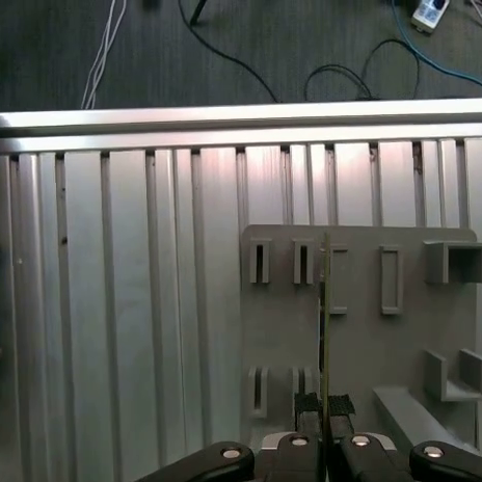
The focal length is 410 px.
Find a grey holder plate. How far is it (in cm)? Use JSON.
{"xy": [401, 344], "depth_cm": 36.1}
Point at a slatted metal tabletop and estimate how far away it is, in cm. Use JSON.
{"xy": [121, 312], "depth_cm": 36.0}
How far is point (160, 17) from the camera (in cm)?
119.3
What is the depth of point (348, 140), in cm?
37.0
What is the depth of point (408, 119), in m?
0.374
